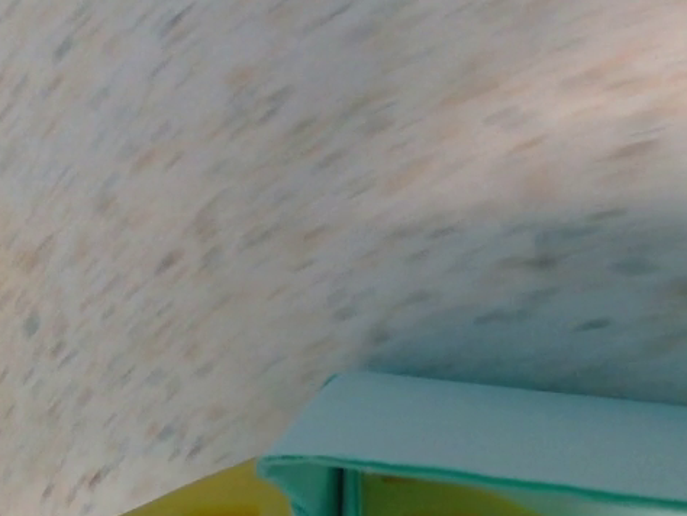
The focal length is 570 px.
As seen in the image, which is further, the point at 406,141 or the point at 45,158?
the point at 45,158

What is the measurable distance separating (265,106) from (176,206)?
0.027 meters

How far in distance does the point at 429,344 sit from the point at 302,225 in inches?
1.20

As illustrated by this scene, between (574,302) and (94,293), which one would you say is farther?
(94,293)

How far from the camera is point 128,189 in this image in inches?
4.52

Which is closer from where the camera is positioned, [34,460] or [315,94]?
[315,94]

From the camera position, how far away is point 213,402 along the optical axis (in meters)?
0.112

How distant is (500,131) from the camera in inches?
3.43

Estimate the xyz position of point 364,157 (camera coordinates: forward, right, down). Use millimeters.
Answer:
(95, 3, -17)

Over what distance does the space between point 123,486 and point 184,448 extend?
21 millimetres

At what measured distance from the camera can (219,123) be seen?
0.105 metres

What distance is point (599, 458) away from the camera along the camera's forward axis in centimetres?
6.2

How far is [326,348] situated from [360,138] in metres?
0.037

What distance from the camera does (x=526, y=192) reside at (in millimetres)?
86

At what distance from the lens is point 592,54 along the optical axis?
8.1 centimetres

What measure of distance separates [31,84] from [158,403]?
0.075m

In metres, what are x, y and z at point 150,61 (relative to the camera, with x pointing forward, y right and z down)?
(0.110, -0.038, -0.038)

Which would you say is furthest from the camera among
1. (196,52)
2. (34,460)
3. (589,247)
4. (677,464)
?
(34,460)

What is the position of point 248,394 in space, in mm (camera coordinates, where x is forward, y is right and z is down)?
(108, -18, 27)

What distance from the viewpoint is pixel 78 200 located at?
120 mm

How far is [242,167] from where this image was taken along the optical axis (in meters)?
0.104

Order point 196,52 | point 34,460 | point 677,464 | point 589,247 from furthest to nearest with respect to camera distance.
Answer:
point 34,460 > point 196,52 > point 589,247 > point 677,464
